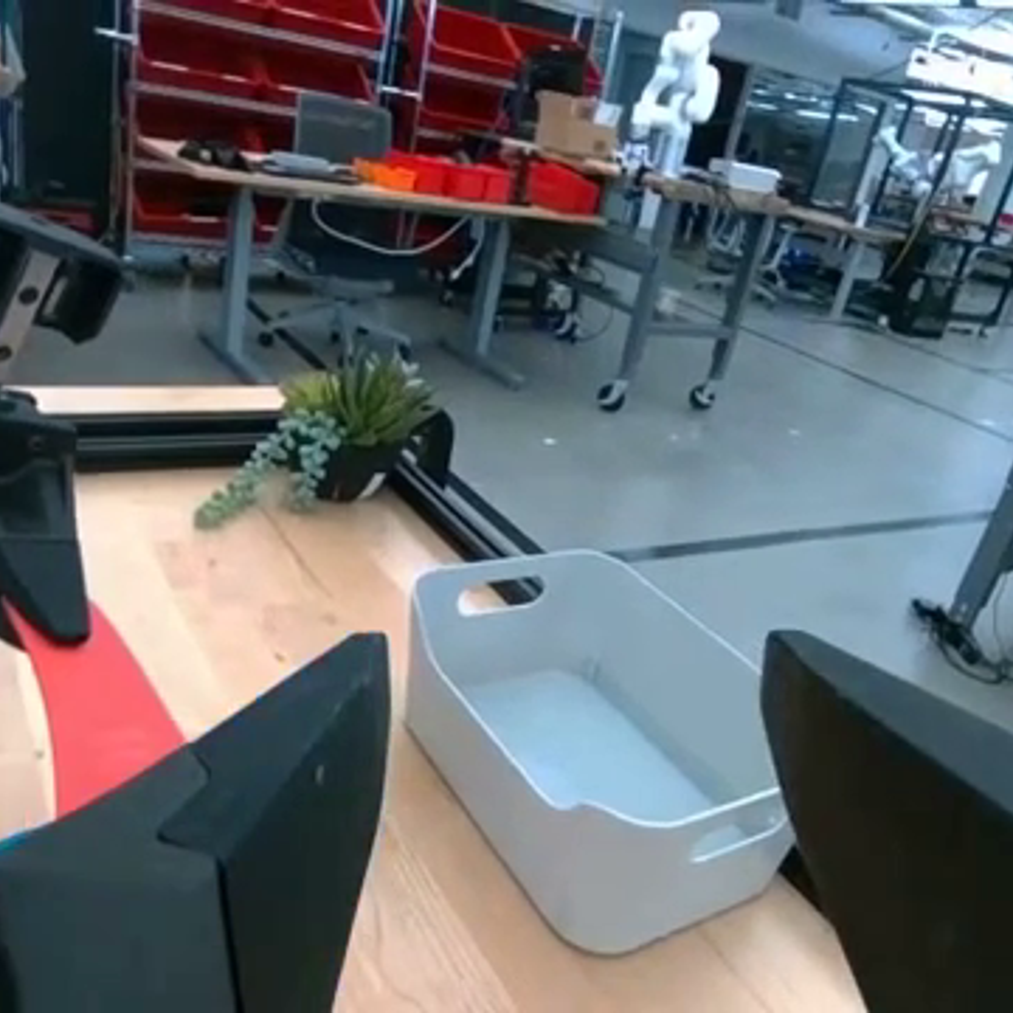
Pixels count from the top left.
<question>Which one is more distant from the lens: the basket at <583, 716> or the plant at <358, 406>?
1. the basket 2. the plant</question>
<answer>2</answer>
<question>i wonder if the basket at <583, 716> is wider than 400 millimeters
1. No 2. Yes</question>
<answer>1</answer>
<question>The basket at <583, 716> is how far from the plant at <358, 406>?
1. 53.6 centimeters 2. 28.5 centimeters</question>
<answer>2</answer>
